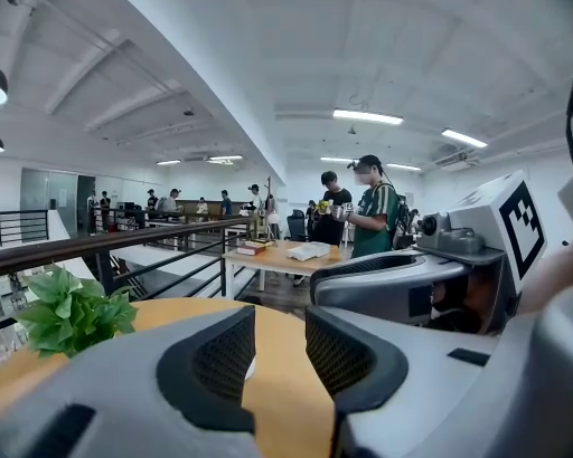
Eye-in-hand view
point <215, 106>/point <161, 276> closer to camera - Point <215, 106>.
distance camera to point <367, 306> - 0.09 m.
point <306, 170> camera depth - 5.65 m.
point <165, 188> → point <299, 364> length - 7.66 m.
